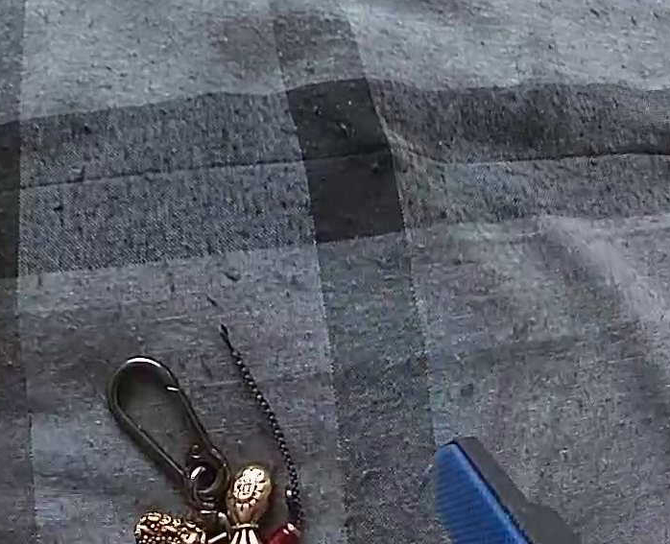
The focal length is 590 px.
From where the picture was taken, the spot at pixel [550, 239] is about 18.8 cm away.
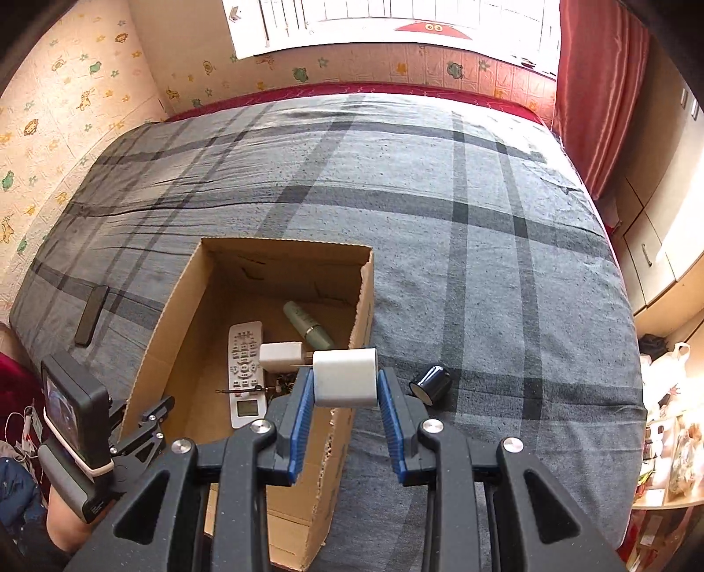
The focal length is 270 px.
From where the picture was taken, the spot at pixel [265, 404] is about 28.7 cm away.
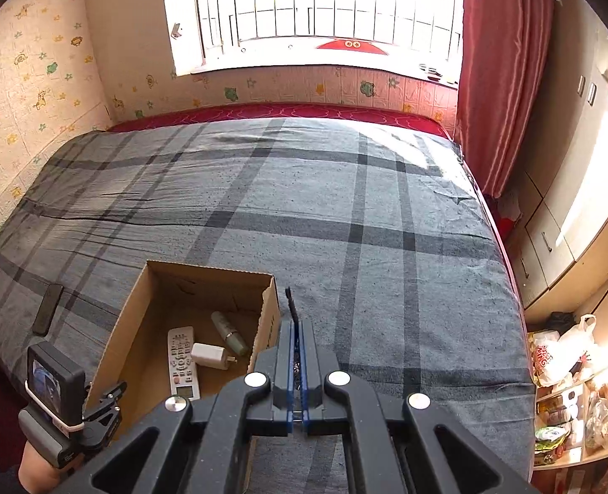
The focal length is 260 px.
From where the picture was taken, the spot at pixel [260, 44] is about 139.1 cm away.
